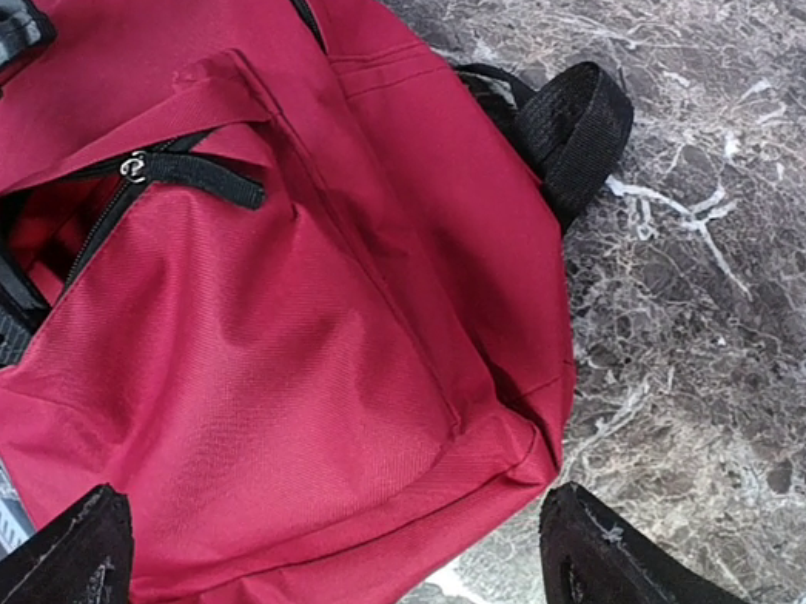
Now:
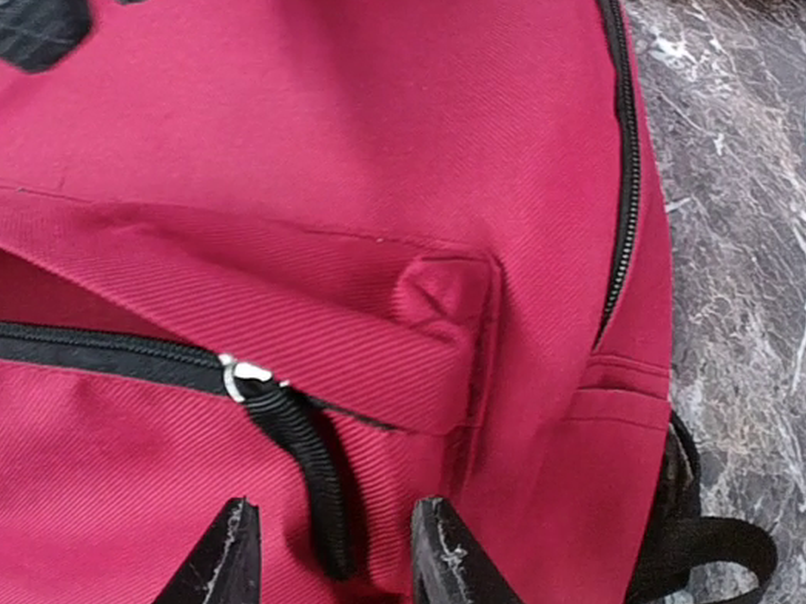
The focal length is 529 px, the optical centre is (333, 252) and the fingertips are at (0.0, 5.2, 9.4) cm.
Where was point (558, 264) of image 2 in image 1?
[266, 35]
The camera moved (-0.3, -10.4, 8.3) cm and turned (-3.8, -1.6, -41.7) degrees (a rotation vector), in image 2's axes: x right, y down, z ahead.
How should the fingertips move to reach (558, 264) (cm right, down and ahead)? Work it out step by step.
Match in image 1: (266, 35)
Lens distortion: too large to triangulate
Depth: about 12.1 cm
Right of the camera: about 5.5 cm
Down from the camera: about 0.3 cm
From the fingertips = (right, down, depth) - fingertips = (5.5, 0.3, 12.1) - (0.0, 5.2, 9.4) = (5.5, -4.9, 2.7) cm
Is that point where the fingertips would close? no
